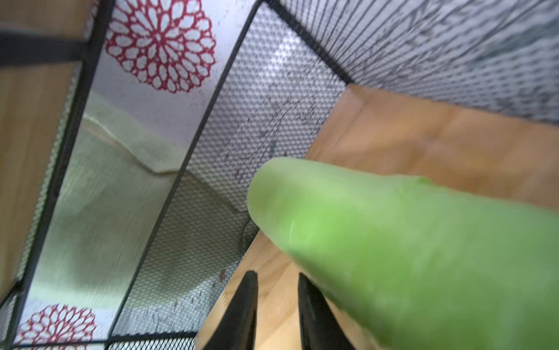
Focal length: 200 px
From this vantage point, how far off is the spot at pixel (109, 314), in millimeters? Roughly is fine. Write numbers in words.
one hundred eighty-three millimetres
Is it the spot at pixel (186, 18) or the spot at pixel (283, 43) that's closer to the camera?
the spot at pixel (186, 18)
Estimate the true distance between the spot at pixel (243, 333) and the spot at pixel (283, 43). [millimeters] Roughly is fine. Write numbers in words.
one hundred fifty-nine millimetres
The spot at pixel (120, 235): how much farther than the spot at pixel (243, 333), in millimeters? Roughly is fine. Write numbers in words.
ninety-seven millimetres
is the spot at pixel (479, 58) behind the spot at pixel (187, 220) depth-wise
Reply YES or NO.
NO
